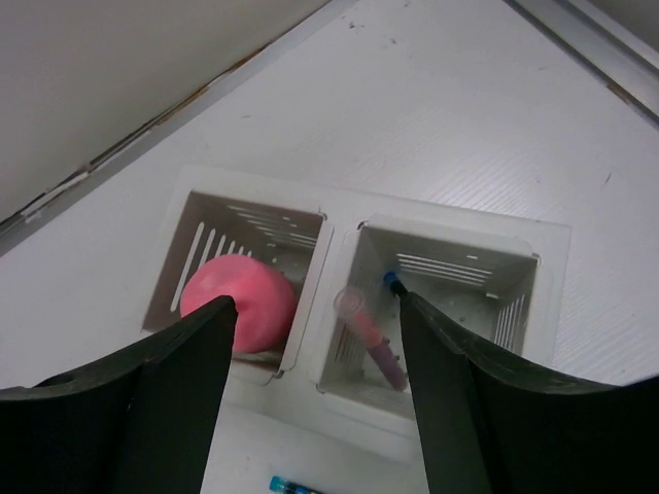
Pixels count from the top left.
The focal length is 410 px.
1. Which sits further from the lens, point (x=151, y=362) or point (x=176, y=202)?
point (x=176, y=202)
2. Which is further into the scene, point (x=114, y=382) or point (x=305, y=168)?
point (x=305, y=168)
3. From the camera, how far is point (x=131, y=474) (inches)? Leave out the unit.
2.9
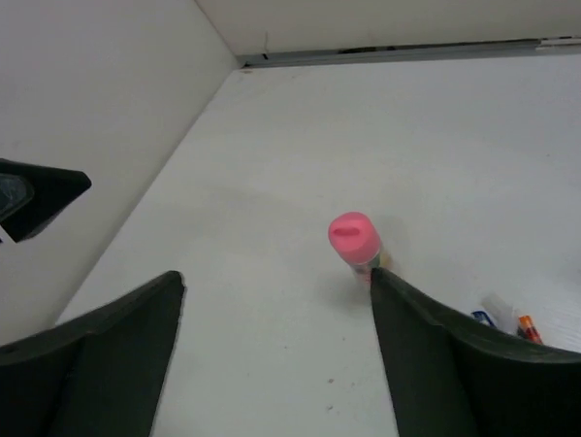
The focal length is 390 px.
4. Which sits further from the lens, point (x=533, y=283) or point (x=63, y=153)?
point (x=63, y=153)
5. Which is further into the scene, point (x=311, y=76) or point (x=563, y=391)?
point (x=311, y=76)
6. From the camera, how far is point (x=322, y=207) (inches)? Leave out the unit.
21.3
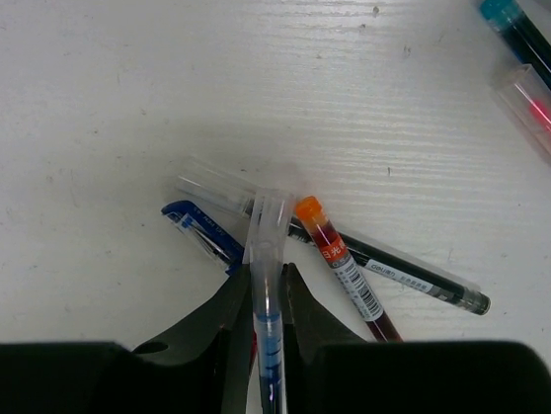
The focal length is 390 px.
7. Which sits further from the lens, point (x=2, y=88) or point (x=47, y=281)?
point (x=47, y=281)
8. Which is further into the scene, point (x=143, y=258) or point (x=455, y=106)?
point (x=143, y=258)
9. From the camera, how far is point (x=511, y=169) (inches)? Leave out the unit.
6.0
